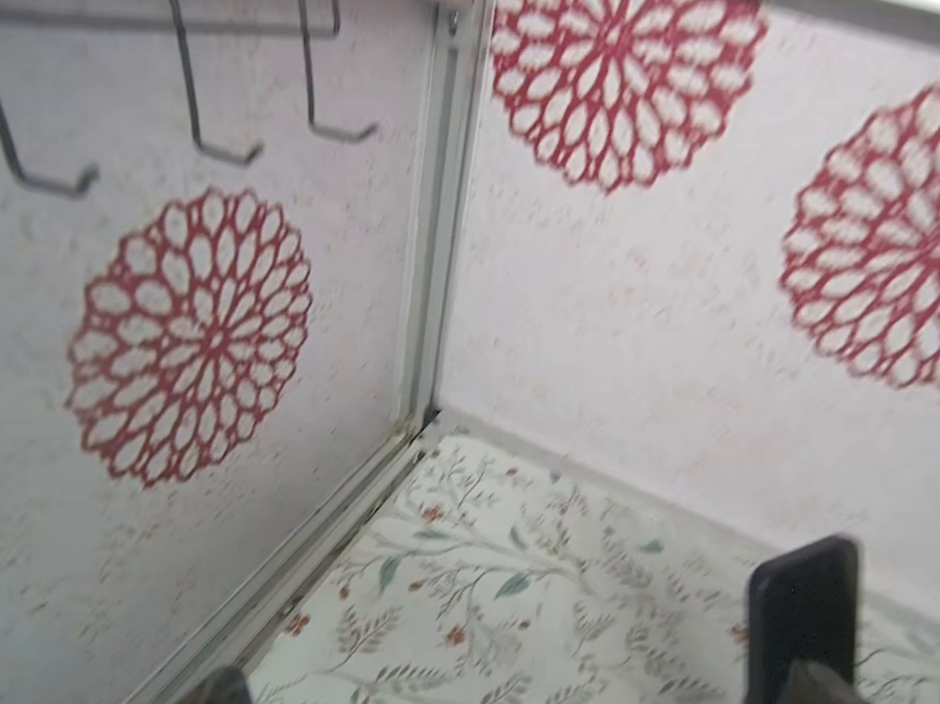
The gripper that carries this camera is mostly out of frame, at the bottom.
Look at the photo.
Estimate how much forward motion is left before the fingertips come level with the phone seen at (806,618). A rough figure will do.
That'd be 5 in.
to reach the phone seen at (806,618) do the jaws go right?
Yes.
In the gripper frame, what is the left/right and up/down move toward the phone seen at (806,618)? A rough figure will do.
Shift 5 in to the right and 5 in down.
